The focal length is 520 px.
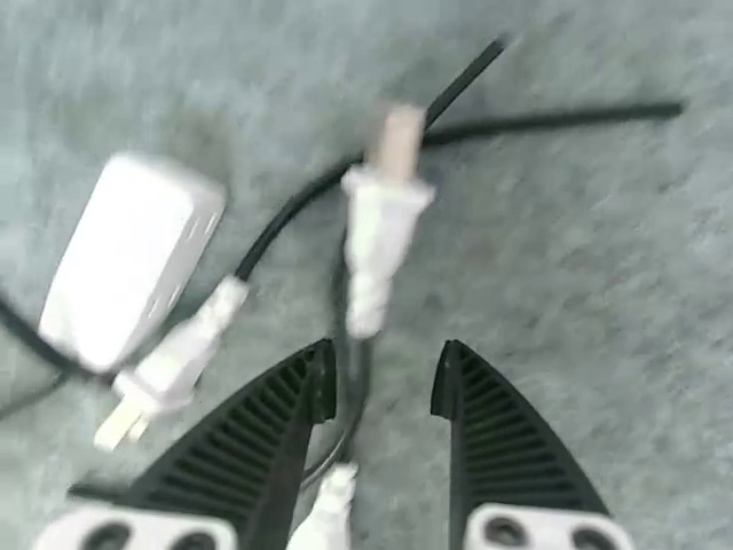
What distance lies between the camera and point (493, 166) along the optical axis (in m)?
0.135

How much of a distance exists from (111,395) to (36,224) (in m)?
0.054

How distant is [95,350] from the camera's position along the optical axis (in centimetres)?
12.1

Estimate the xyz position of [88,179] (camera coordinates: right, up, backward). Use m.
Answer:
(-0.075, 0.025, -0.143)

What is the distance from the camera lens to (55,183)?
0.144 metres

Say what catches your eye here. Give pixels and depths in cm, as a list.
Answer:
- white two-prong plug (377,241): 11.6 cm

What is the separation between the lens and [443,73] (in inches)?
5.18

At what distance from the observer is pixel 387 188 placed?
4.38 inches

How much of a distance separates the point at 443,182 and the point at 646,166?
51mm

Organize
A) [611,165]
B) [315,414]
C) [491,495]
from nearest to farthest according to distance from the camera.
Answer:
1. [491,495]
2. [315,414]
3. [611,165]

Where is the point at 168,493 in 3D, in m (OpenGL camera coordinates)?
(-0.030, -0.034, -0.080)

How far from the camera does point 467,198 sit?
0.450 feet

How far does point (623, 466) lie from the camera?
14.6 cm

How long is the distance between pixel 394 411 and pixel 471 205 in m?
0.062

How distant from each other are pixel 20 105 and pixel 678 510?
8.47 inches

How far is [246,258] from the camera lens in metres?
0.141

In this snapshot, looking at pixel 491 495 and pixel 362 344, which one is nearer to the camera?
pixel 491 495
